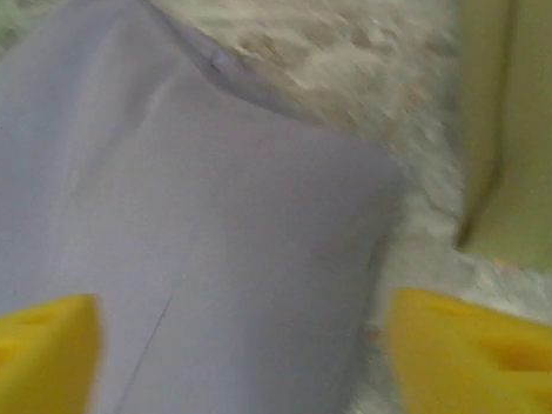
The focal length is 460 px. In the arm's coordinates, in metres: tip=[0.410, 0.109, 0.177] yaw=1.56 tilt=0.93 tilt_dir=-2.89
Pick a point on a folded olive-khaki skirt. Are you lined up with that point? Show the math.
Folded olive-khaki skirt: at (543, 80)
Where the gripper would land if it went straight down: (347, 338)
Offset right in the picture ≈ 0.089 m
Offset up in the picture ≈ 0.080 m
Picture right, in the arm's axes = (cos(yaw), sin(yaw)) = (cos(1.56), sin(1.56)) = (0.011, 1.000)
Picture up, in the arm's axes = (-sin(yaw), cos(yaw)) = (-1.000, 0.011)
Move = offset right · picture right + offset up · picture up = 0.089 · (0.011, 1.000) + 0.080 · (-1.000, 0.011) = (-0.079, 0.090) m
New position = tip + move = (0.410, 0.109) + (-0.079, 0.090) = (0.331, 0.199) m
Distance to move = √((-0.079)² + 0.090²) = 0.120 m
Lined up (within 0.02 m)? 0.120 ≥ 0.02, so no
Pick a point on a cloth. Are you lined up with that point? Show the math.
Cloth: at (214, 246)
Where the gripper would land if it went straight down: (347, 338)
Offset right in the picture ≈ -0.068 m
Offset up in the picture ≈ 0.050 m
Picture right, in the arm's axes = (cos(yaw), sin(yaw)) = (cos(1.56), sin(1.56)) = (0.011, 1.000)
Picture up, in the arm's axes = (-sin(yaw), cos(yaw)) = (-1.000, 0.011)
Move = offset right · picture right + offset up · picture up = -0.068 · (0.011, 1.000) + 0.050 · (-1.000, 0.011) = (-0.051, -0.067) m
New position = tip + move = (0.410, 0.109) + (-0.051, -0.067) = (0.359, 0.042) m
Distance to move = √((-0.051)² + (-0.067)²) = 0.084 m
Lined up (within 0.02 m)? 0.084 ≥ 0.02, so no
